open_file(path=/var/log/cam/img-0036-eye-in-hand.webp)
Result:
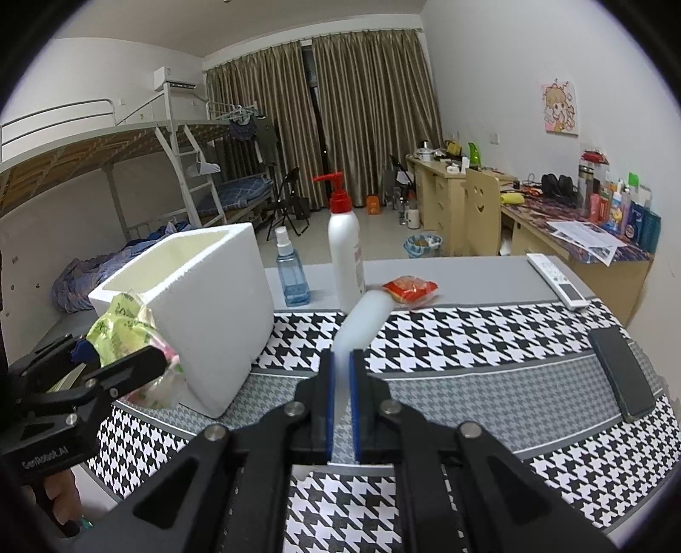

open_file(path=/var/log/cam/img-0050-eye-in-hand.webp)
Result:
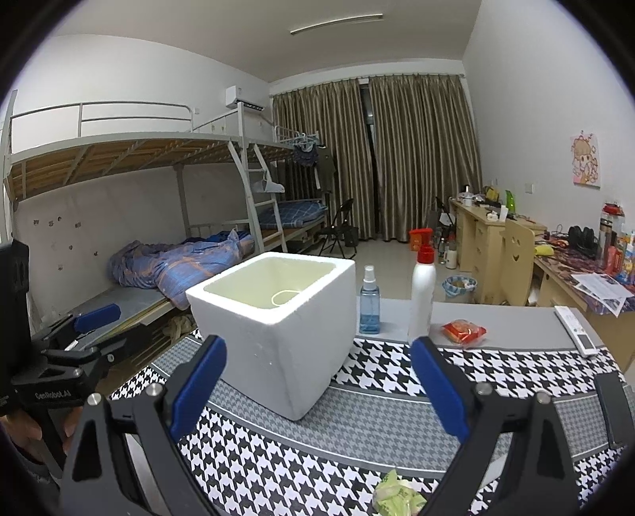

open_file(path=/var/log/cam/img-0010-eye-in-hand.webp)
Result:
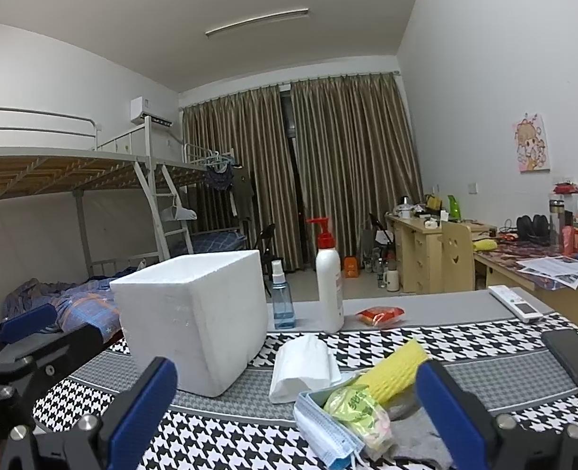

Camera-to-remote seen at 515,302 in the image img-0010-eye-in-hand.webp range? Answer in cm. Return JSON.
{"value_cm": 43.1}
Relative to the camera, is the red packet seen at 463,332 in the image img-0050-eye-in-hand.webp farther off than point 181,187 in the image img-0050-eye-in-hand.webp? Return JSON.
{"value": false}
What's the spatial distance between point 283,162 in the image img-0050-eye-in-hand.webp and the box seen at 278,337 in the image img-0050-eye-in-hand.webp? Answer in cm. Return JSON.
{"value_cm": 426.2}
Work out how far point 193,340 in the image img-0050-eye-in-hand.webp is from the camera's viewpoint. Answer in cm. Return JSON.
{"value_cm": 45.4}
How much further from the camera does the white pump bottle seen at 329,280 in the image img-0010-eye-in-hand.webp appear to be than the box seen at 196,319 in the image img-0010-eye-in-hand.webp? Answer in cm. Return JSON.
{"value_cm": 16.3}
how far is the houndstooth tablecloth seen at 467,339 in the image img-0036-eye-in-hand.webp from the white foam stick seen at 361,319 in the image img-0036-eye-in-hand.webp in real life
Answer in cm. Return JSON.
{"value_cm": 23.6}
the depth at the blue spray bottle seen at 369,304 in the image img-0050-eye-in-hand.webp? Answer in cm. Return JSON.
{"value_cm": 42.1}
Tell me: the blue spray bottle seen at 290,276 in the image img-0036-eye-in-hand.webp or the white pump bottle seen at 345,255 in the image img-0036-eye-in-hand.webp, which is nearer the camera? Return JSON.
{"value": "white pump bottle"}
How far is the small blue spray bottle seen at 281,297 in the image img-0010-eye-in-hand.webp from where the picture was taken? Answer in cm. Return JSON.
{"value_cm": 52.7}
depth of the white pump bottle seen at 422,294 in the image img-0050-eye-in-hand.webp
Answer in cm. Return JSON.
{"value_cm": 34.3}
